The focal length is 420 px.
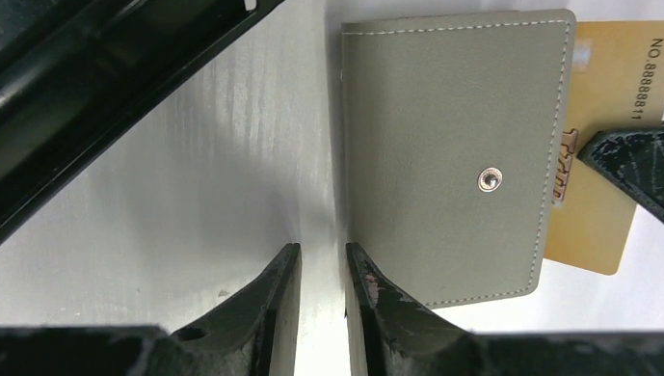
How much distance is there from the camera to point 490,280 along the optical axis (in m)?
0.16

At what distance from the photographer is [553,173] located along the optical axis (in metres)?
0.15

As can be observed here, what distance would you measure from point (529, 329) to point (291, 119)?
0.20 meters

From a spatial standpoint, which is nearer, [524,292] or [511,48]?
[511,48]

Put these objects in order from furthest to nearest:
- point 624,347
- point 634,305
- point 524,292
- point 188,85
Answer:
point 634,305 > point 524,292 > point 188,85 > point 624,347

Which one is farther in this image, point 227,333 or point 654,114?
point 654,114

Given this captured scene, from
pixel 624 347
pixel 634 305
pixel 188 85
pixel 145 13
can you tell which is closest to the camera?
pixel 624 347

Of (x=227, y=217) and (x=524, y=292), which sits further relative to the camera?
(x=524, y=292)

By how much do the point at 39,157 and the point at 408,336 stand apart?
74 millimetres

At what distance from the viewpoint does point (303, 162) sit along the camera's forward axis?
14.1 centimetres

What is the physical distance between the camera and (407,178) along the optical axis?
0.14 m

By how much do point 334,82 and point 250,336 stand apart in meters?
0.09

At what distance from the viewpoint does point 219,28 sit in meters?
0.09

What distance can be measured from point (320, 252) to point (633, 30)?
12.4 centimetres

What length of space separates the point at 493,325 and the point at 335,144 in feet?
0.49

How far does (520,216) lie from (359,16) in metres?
0.09

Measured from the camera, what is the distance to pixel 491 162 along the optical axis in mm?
142

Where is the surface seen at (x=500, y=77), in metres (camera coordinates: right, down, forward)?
(0.053, -0.035, 0.132)

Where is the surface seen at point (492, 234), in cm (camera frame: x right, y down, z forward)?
(5.9, 1.7, 15.2)

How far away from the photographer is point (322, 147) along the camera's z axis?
143 millimetres

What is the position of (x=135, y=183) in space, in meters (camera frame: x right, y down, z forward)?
(-0.056, -0.001, 0.118)

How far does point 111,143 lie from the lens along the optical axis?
85 mm

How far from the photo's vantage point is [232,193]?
0.435 feet
